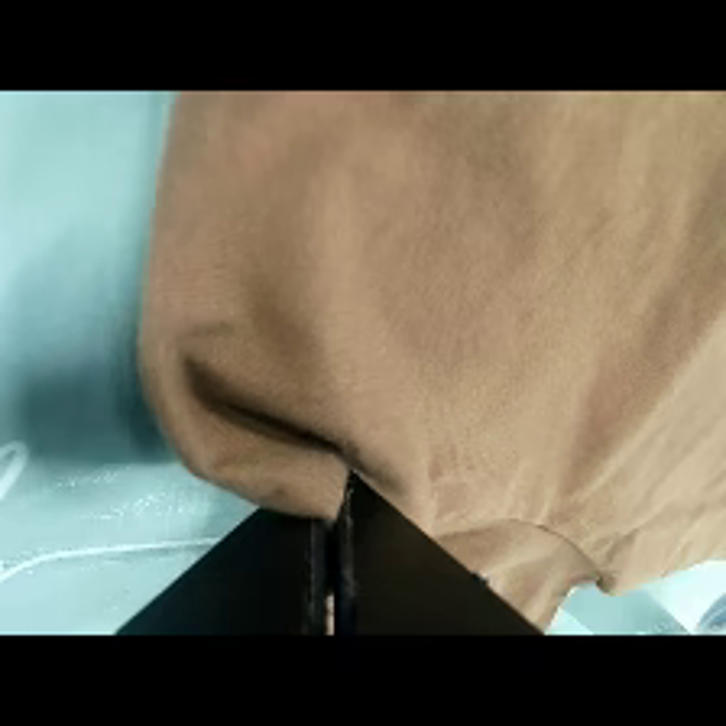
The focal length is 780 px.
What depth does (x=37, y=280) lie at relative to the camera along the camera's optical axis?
0.118 meters

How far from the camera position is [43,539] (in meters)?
0.151

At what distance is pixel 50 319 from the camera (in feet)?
0.405

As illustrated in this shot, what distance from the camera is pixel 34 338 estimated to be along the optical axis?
0.124 m

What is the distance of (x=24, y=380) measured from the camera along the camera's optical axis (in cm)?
12.8

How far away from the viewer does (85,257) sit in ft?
0.393

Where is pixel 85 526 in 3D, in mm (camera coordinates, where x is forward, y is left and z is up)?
(154, 50, -30)

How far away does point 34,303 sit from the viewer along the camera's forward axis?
12.0 cm

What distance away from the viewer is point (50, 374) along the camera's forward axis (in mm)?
129

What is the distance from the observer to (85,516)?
0.499 ft
